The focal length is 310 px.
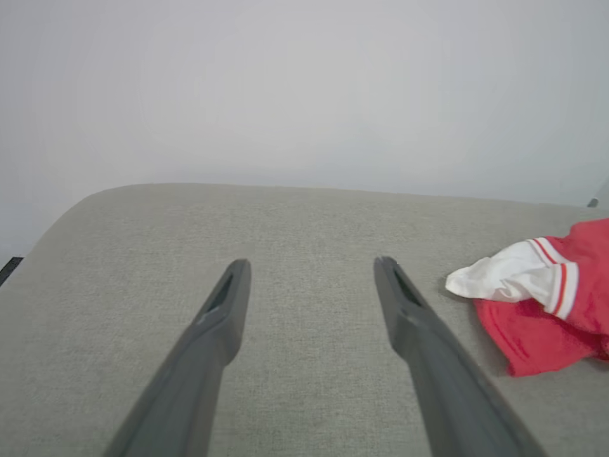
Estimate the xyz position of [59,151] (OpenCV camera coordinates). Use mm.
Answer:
(-428, -135, 542)

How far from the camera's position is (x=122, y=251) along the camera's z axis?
0.339 meters

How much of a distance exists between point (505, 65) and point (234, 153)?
487mm

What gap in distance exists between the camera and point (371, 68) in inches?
19.01

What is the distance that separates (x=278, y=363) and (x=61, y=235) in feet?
1.003

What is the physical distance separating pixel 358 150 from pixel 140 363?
47.4 cm

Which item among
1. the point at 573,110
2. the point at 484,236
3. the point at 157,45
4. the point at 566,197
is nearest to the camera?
the point at 484,236

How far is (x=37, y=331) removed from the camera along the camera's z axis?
0.877ft

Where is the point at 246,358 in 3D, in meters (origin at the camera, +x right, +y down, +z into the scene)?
(-0.045, 0.103, 0.248)

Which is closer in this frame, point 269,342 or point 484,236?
point 269,342

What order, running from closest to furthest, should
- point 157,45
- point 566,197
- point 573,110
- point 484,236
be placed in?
1. point 484,236
2. point 157,45
3. point 573,110
4. point 566,197

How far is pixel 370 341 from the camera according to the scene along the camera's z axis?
0.258 meters

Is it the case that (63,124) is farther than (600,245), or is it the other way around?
(63,124)

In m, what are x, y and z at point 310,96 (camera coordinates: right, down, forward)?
(0.010, -0.217, 0.506)

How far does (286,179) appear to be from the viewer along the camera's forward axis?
60.4cm

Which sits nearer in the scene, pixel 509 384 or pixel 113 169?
pixel 509 384

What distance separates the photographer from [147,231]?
362 millimetres

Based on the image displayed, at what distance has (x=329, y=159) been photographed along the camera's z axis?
1.912 ft

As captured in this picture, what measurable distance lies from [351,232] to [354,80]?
0.280 m

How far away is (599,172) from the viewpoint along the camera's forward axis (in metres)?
0.652

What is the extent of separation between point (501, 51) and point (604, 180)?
454 millimetres

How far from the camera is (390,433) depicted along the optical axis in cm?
21.2

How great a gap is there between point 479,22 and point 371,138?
0.237 m
